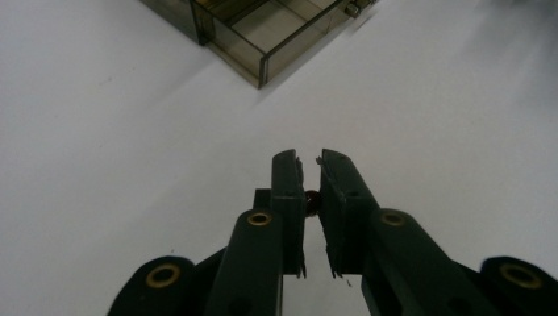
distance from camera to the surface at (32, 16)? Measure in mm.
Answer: Approx. 223 mm.
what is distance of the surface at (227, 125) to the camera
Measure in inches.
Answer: Approx. 7.6 in.
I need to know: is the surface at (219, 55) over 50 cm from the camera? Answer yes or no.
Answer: No.
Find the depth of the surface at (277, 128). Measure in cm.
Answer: Approx. 19.3 cm.
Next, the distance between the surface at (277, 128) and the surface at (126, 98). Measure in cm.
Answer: Approx. 10.6 cm.
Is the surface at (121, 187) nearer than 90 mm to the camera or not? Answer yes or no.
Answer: No.
